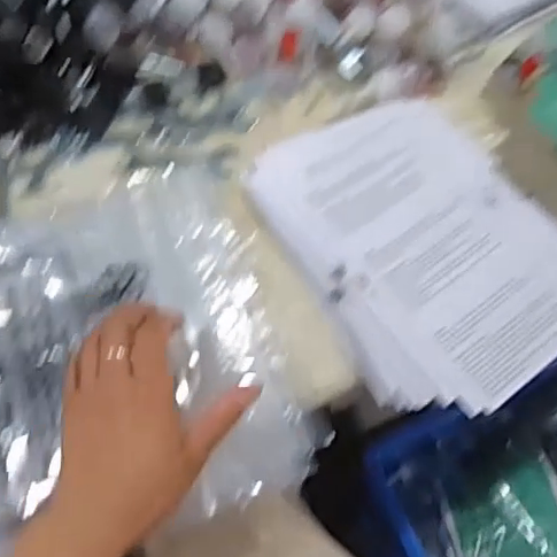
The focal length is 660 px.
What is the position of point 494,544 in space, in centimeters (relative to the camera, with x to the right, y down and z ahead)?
(25.2, 31.1, 77.6)

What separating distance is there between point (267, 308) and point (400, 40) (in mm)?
246

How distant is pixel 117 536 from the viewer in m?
0.368

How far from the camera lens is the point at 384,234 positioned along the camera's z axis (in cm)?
48.1

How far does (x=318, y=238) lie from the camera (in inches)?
19.06

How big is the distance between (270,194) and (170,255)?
3.50 inches

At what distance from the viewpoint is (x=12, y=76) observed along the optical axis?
1.740 feet

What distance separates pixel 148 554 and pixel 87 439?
0.192m

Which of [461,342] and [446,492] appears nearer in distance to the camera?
[461,342]

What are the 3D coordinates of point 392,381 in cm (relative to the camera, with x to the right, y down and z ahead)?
(7.8, 7.0, 45.0)

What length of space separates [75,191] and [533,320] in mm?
358

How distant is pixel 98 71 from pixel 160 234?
0.527 feet

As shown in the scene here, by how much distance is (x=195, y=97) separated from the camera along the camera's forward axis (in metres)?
0.550

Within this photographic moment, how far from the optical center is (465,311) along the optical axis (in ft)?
1.513

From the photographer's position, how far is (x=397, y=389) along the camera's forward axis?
1.469 ft

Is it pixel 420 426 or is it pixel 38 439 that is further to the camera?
pixel 420 426

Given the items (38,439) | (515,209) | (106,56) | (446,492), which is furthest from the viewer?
(446,492)

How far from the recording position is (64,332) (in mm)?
471

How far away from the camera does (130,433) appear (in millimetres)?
378

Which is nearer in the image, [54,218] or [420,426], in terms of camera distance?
[54,218]

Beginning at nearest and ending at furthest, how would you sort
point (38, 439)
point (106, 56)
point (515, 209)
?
point (38, 439) < point (515, 209) < point (106, 56)

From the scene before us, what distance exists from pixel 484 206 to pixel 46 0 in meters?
0.380

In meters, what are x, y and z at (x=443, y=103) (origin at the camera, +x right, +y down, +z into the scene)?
(0.140, -0.148, 0.553)
